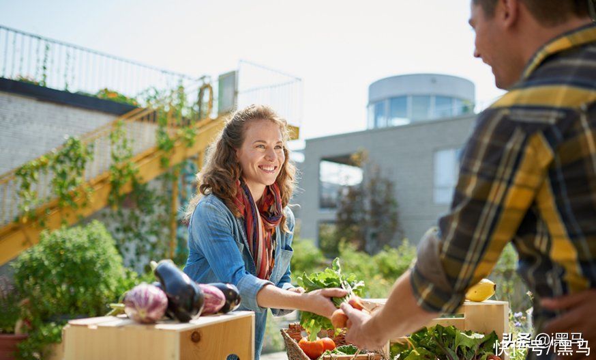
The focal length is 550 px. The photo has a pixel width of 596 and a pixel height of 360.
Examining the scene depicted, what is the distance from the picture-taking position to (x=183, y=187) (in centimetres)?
1193

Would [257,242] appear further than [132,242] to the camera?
No

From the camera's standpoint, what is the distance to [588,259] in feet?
4.08

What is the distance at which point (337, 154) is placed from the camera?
25156mm

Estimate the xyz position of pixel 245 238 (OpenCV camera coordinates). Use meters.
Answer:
(-0.27, 0.30, 2.87)

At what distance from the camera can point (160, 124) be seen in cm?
1147

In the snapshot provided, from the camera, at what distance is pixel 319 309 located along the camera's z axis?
97.0 inches

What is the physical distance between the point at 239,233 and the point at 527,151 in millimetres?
1814

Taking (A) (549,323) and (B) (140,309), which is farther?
(B) (140,309)

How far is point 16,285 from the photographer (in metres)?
6.95

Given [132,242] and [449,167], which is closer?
[132,242]

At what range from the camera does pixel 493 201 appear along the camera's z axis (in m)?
1.32

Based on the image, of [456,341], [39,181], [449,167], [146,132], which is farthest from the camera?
[449,167]

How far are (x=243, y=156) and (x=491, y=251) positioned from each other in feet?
6.12

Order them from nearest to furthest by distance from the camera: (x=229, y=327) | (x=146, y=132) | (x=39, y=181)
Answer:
1. (x=229, y=327)
2. (x=39, y=181)
3. (x=146, y=132)

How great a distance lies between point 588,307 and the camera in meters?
1.27

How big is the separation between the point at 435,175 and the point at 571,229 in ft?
67.7

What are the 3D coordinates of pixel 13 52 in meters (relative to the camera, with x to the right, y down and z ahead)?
(-5.25, -2.35, 10.20)

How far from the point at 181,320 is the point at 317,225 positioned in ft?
79.4

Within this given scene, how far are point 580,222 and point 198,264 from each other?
80.0 inches

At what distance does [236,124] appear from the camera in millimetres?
3109

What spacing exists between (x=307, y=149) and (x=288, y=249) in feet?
76.8

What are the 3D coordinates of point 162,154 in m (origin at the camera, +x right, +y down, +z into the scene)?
(-2.76, -0.51, 11.24)
